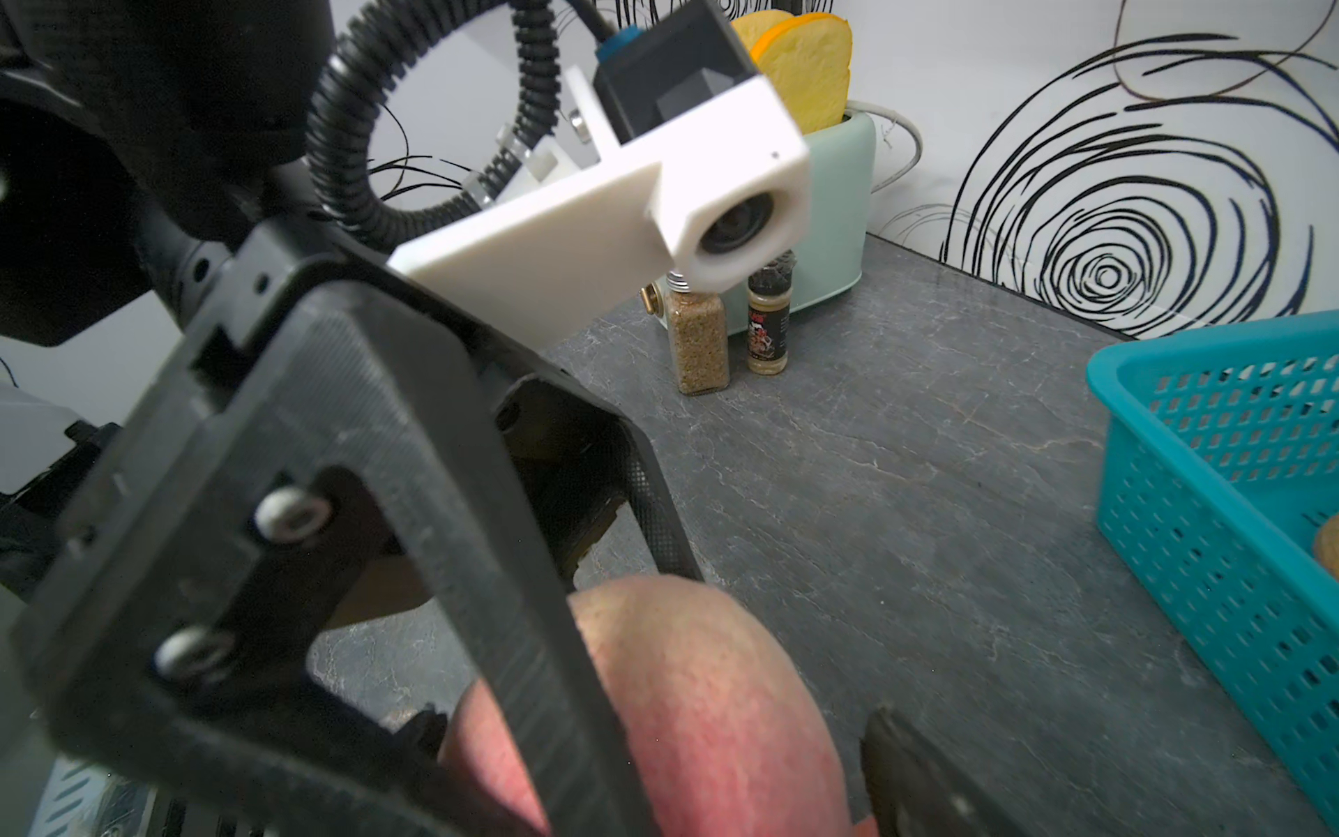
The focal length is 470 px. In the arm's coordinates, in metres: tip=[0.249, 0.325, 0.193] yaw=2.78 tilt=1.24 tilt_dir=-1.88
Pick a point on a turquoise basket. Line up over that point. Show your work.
Turquoise basket: pixel (1174, 521)
Where the gripper would land: (658, 682)
Gap right in the image ≈ 0.238 m
Gap up in the image ≈ 0.099 m
Image right, in the arm's axes = (cos(yaw), sin(yaw)) = (cos(2.78), sin(2.78)) = (-0.935, 0.354)
Image up, in the arm's axes = (-sin(yaw), cos(yaw)) = (-0.354, -0.935)
Move = gap right × image right + gap up × image up = 0.238 × (-0.935, 0.354) + 0.099 × (-0.354, -0.935) = (-0.258, -0.008) m
Target = tip + move = (0.249, 0.325) + (-0.258, -0.008) = (-0.009, 0.317) m
Length of the move = √((-0.258)² + (-0.008)²) = 0.258 m
Lined up before moving (within 0.02 m)? 0.258 ≥ 0.02, so no
